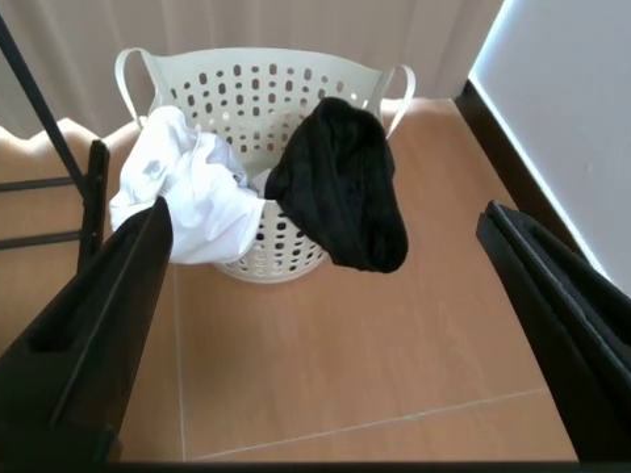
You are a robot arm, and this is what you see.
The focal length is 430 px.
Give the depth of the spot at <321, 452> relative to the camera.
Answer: 0.718 meters
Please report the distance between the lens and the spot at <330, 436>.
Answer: 0.736 meters
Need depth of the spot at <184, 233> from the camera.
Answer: 0.587 meters
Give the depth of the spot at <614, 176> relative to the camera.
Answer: 0.836 meters
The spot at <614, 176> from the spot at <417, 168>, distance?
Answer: 0.434 meters
